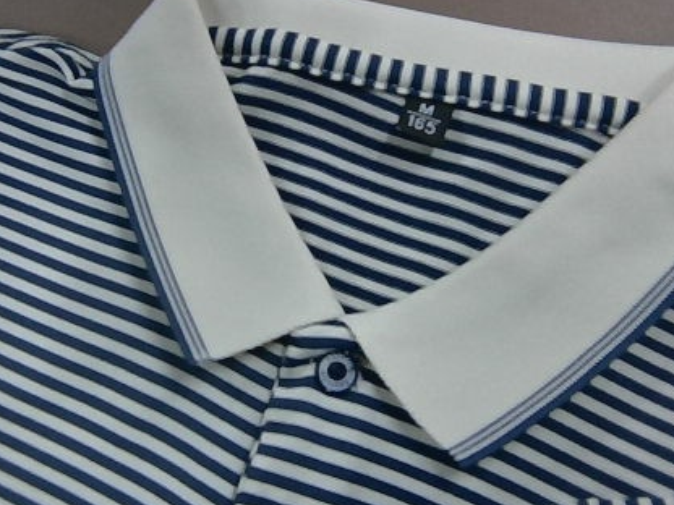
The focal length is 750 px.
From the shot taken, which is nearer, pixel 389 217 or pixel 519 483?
pixel 519 483

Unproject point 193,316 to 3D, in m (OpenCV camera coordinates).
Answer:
(-0.039, 0.018, 0.206)

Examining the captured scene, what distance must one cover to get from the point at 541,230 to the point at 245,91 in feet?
0.31

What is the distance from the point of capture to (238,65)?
225 millimetres

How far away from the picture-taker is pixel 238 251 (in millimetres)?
211

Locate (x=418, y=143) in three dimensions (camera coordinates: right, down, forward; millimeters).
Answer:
(24, -32, 220)

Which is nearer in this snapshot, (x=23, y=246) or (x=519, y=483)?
(x=519, y=483)

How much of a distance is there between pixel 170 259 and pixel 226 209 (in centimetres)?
2.1

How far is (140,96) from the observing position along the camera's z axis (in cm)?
21.9

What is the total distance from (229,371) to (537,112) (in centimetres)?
11.4

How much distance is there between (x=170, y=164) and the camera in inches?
8.51

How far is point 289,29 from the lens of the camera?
22.5 centimetres

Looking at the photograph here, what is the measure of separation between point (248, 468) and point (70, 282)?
0.07 meters

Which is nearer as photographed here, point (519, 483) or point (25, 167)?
point (519, 483)

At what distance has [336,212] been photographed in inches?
8.68

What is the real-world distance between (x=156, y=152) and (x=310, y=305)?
6.4cm

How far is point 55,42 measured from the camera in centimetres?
23.2

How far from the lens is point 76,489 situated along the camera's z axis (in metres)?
0.20

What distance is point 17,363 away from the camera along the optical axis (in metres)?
0.21

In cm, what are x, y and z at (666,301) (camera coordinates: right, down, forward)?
(8.6, 1.3, 20.3)

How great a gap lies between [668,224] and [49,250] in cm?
17.5
